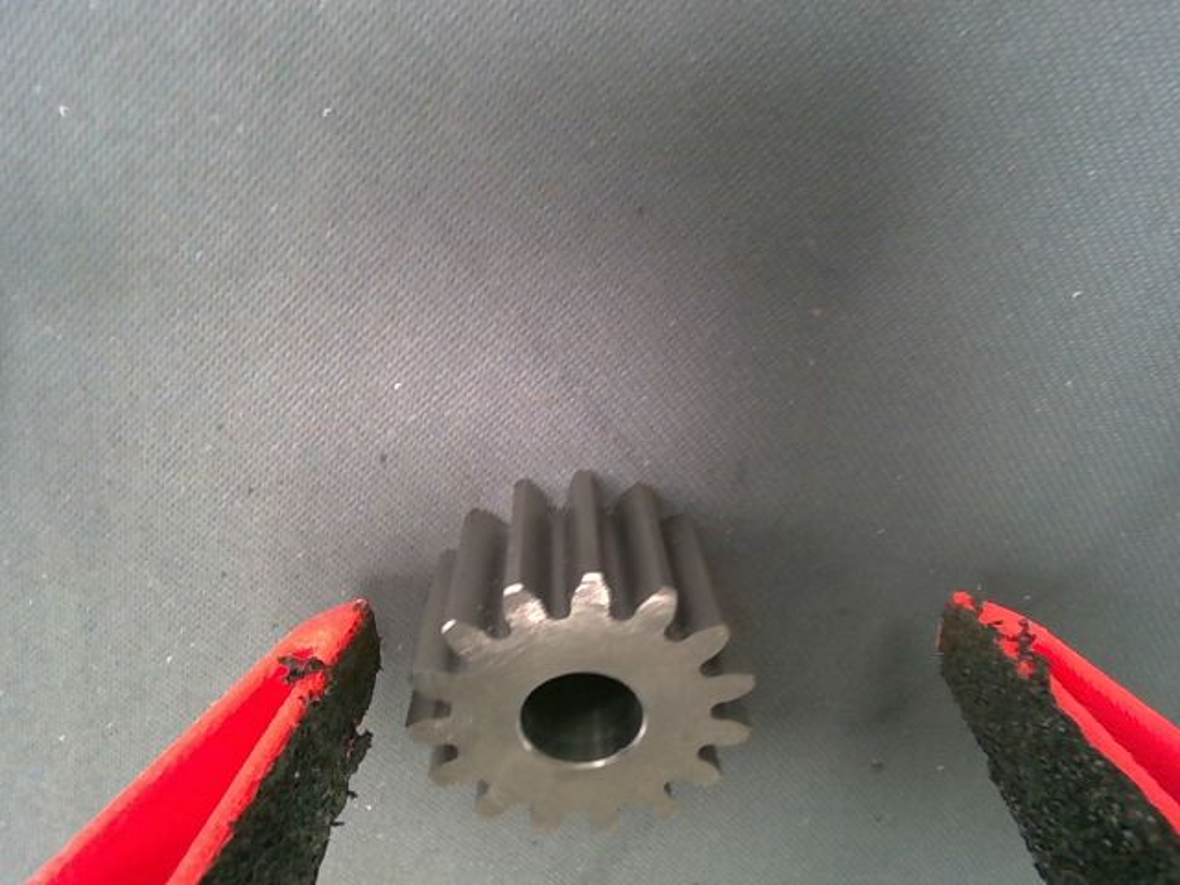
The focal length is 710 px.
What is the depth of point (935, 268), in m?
0.092
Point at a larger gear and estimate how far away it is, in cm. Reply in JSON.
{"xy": [576, 690], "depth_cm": 9.7}
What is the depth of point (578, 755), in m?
0.090
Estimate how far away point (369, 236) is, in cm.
8.7
